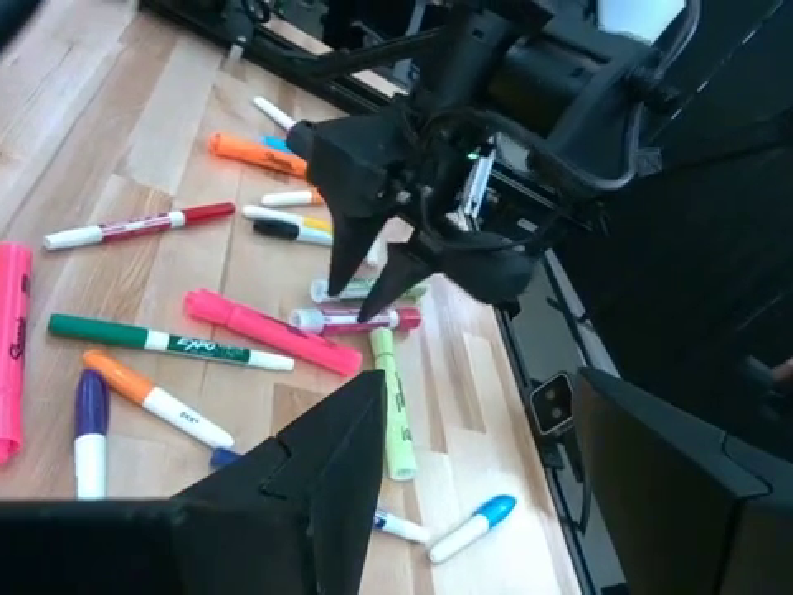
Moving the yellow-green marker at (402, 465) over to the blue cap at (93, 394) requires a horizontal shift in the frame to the left.
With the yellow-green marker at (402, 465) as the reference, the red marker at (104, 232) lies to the left in the picture.
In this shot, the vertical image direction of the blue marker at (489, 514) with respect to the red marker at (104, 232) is down.
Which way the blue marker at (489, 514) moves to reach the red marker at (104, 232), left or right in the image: left.
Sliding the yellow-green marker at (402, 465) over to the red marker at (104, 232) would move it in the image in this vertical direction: up.
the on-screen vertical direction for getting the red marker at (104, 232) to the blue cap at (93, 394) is down
